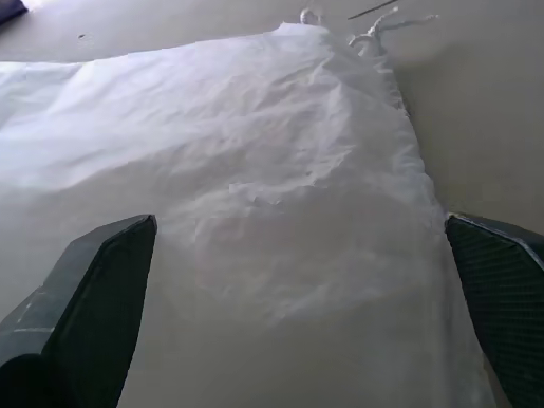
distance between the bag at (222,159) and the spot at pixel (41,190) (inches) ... 2
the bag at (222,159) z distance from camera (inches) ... 5
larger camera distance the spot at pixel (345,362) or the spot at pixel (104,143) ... spot at pixel (104,143)
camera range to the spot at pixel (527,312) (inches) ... 3
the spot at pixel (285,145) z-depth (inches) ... 5
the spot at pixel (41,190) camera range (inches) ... 5
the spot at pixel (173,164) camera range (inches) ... 5
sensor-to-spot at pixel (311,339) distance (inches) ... 3
